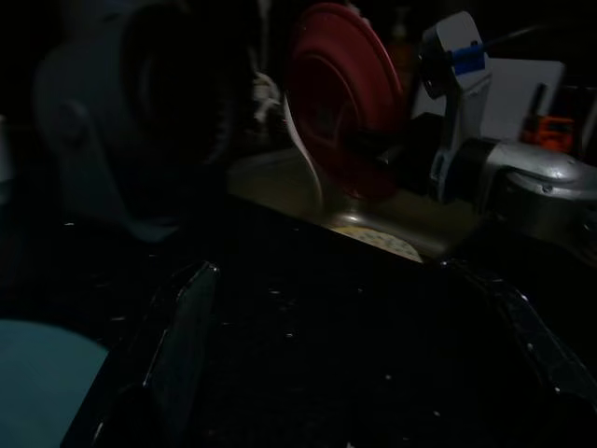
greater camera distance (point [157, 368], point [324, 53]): point [324, 53]
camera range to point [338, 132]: 380 mm
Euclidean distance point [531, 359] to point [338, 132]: 333 mm
